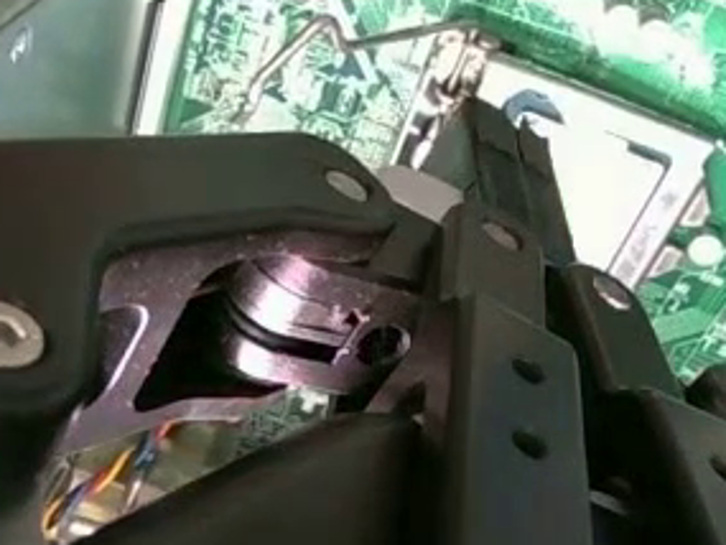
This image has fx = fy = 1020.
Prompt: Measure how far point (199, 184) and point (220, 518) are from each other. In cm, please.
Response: 4.3 cm.

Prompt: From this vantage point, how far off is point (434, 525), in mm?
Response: 77 mm.

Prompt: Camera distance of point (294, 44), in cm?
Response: 21.7 cm.

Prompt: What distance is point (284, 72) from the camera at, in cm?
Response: 22.2 cm.

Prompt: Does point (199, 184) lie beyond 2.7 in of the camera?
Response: Yes.

